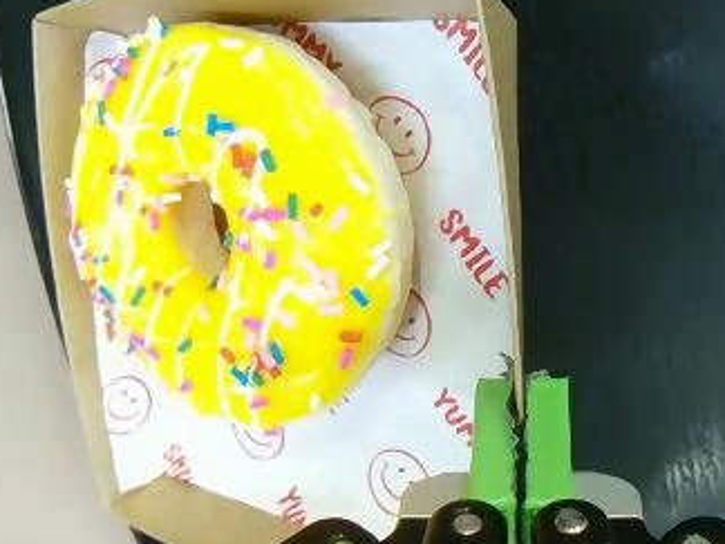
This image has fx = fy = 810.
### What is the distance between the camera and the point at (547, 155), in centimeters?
about 24.5cm

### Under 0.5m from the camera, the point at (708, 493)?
yep

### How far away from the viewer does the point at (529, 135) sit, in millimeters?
about 243mm

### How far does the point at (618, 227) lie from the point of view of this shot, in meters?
about 0.249m

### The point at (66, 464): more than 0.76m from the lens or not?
nope

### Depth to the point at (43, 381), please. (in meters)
about 0.349m

